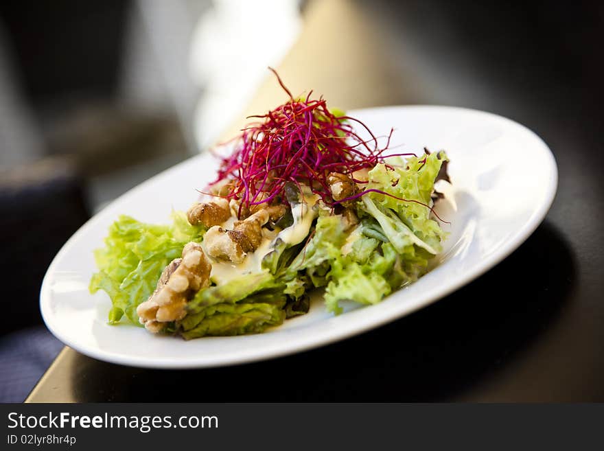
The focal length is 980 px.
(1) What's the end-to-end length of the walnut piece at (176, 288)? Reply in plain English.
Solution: Somewhere around 4.4 cm.
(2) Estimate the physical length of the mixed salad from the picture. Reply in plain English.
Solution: Best guess, 18.4 cm.
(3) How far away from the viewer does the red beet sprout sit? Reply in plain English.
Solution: That's 51.4 cm.
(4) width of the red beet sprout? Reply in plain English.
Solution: About 9.4 cm.
